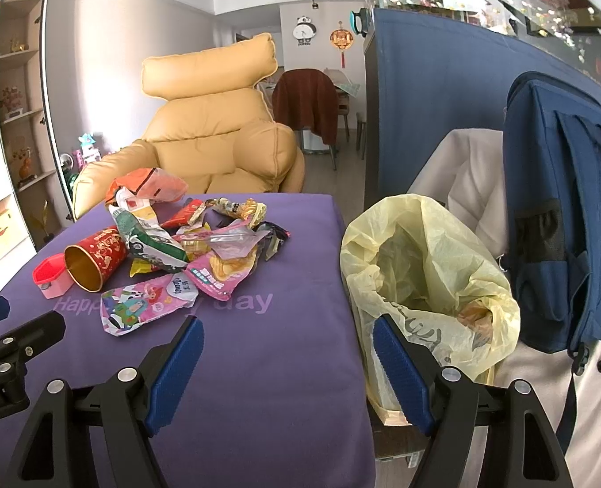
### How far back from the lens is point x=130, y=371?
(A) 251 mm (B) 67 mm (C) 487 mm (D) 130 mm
B

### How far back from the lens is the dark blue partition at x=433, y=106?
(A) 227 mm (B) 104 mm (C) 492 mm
C

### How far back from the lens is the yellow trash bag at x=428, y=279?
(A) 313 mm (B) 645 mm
A

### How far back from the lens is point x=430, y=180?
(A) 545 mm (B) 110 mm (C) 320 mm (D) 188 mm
A

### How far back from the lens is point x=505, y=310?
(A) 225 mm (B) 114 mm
A

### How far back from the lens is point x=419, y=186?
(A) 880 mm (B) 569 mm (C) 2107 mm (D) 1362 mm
B

